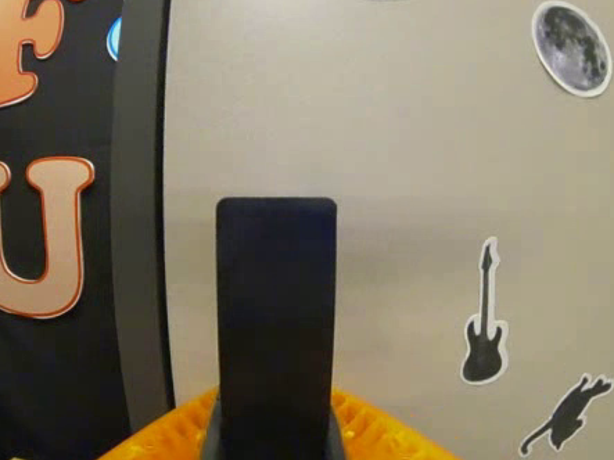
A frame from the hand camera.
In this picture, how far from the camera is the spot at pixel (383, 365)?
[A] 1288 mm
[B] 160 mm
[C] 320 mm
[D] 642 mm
[B] 160 mm
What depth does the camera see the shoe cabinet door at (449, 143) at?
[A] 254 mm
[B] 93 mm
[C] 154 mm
[C] 154 mm
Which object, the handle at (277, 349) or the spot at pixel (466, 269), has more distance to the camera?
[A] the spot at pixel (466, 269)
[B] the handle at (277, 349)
[A] the spot at pixel (466, 269)
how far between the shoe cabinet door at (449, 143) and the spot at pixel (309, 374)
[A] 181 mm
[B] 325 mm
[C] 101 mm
[C] 101 mm
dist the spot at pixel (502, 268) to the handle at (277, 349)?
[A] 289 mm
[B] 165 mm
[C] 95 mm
[C] 95 mm
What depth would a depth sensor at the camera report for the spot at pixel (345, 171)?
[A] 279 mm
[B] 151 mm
[B] 151 mm
